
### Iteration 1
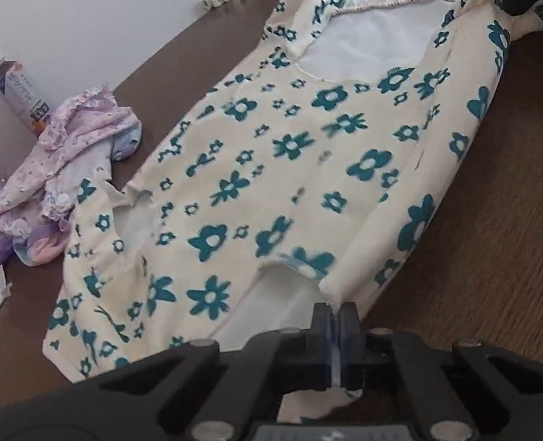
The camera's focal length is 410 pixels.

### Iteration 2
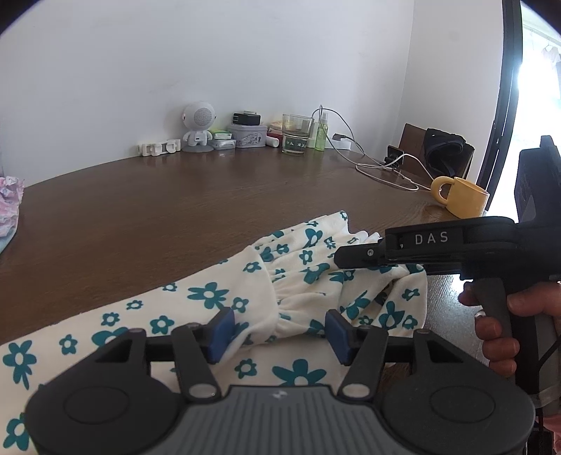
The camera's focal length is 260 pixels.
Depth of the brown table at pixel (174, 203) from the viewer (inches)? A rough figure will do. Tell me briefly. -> About 13 inches from the camera.
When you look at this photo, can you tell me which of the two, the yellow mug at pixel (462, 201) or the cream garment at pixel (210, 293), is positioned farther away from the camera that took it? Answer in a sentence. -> The yellow mug sits farther back.
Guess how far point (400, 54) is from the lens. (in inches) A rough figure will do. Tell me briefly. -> Roughly 41 inches from the viewpoint.
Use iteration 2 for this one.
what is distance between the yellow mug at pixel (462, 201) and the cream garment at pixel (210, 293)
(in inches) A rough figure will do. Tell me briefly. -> Just about 22 inches.
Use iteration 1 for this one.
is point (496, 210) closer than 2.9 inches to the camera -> no
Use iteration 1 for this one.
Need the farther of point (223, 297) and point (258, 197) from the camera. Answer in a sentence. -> Point (258, 197) is further.
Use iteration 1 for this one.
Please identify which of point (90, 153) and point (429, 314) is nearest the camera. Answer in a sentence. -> Point (429, 314) is nearer.
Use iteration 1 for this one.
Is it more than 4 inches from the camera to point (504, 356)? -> no
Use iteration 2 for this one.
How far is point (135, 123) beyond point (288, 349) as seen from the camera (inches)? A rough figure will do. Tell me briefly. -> Close to 14 inches.
